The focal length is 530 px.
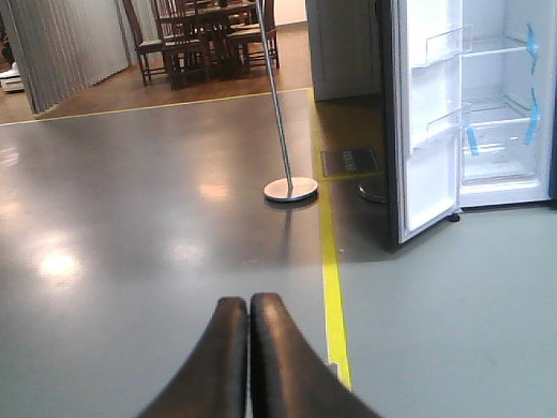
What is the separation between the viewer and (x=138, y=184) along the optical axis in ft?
9.921

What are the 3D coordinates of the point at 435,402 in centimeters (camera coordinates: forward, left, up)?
(128.6, -36.5, -45.3)

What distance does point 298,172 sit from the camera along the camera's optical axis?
2.860 metres

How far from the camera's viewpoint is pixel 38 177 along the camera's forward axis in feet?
11.256

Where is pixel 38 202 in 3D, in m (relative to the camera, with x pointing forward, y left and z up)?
(2.972, 1.375, 0.039)

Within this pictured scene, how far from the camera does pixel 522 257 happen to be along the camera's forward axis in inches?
71.03

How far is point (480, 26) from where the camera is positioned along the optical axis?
229.5 centimetres

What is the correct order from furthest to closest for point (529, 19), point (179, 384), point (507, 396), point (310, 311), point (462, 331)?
point (529, 19), point (310, 311), point (462, 331), point (507, 396), point (179, 384)

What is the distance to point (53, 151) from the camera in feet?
13.109

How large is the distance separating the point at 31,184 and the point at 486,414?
9.698 feet

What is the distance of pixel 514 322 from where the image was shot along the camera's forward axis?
1519mm

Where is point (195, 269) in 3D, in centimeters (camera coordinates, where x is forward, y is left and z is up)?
(200.8, 31.6, -23.1)

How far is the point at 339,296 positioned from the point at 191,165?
1746 mm

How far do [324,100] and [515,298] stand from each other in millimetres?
3030

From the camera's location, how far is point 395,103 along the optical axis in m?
1.699

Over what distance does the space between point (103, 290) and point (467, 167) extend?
1.483 meters

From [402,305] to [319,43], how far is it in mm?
3111

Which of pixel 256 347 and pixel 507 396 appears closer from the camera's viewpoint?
pixel 256 347

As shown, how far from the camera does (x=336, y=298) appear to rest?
1.723 metres

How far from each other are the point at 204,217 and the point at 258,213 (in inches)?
10.28

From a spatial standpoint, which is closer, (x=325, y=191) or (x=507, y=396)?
(x=507, y=396)

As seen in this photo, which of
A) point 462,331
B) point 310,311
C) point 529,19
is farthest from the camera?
point 529,19

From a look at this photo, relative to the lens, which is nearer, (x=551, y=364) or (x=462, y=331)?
(x=551, y=364)
